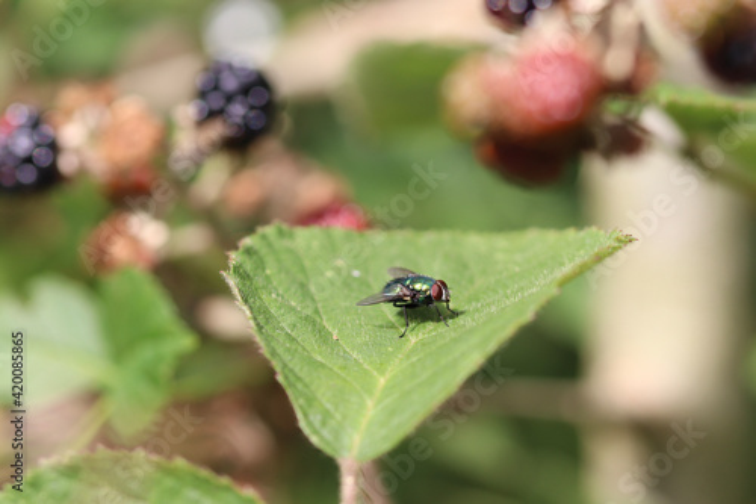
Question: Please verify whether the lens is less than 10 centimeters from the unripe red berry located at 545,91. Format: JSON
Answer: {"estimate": false}

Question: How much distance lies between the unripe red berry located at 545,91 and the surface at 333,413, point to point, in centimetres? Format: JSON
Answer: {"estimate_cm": 5.8}

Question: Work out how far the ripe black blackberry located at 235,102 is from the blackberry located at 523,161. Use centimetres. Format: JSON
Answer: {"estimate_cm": 4.3}

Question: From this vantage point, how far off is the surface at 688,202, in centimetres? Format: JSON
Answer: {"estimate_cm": 22.3}

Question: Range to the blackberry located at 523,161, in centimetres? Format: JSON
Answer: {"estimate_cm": 18.2}

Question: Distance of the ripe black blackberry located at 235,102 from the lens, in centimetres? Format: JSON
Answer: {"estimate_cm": 19.1}

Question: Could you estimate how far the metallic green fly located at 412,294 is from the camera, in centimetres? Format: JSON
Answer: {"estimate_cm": 15.0}

